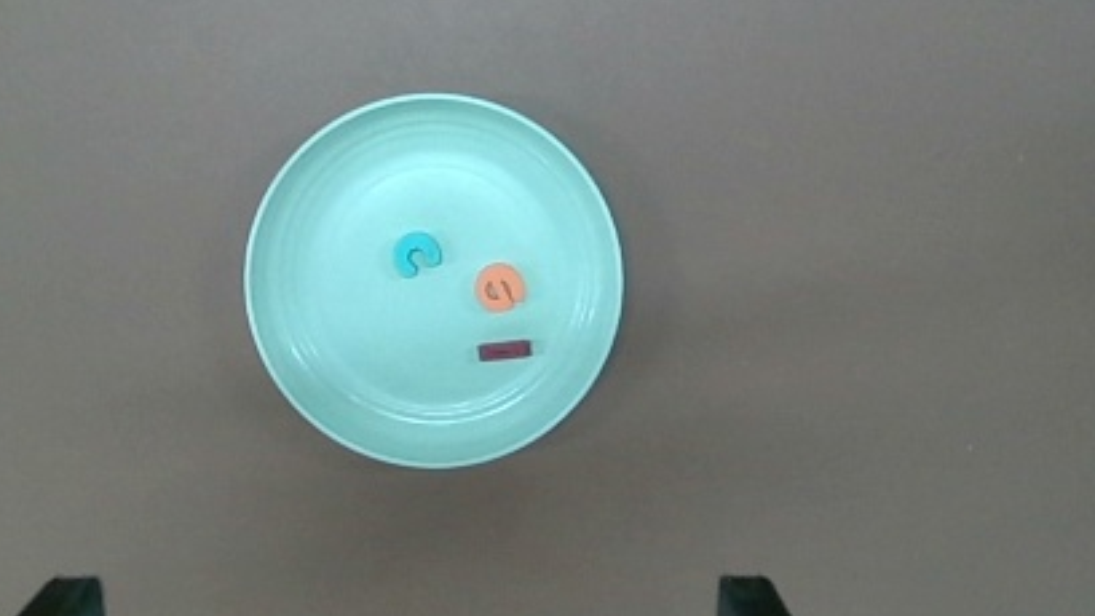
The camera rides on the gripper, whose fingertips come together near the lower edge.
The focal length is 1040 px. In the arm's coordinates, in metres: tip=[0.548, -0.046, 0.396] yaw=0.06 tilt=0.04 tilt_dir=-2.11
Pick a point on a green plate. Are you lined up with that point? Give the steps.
Green plate: at (427, 362)
Going straight down, the gripper lands at: (476, 236)
Gap right in the image ≈ -0.028 m
Gap up in the image ≈ -0.068 m
Image right, in the arm's axes = (cos(yaw), sin(yaw)) = (cos(0.06), sin(0.06)) = (0.998, 0.060)
Image up, in the arm's axes = (-sin(yaw), cos(yaw)) = (-0.060, 0.998)
Move = gap right * image right + gap up * image up = -0.028 * (0.998, 0.060) + (-0.068) * (-0.060, 0.998) = (-0.024, -0.070) m
New position = tip + move = (0.548, -0.046) + (-0.024, -0.070) = (0.524, -0.116) m
Distance to move = sqrt((-0.024)^2 + (-0.070)^2) = 0.074 m
Lined up (within 0.02 m)? 0.074 >= 0.02, so no
